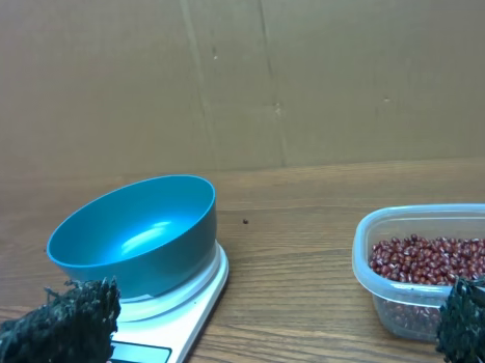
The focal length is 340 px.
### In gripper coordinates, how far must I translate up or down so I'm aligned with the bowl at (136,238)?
0.168 meters down

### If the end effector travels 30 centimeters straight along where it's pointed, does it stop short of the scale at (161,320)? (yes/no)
no

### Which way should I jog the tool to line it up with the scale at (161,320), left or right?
left

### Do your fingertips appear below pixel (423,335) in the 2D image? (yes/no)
no

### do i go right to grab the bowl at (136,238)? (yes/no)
no

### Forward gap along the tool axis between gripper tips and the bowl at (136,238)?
0.266 meters

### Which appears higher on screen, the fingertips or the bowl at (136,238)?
the bowl at (136,238)

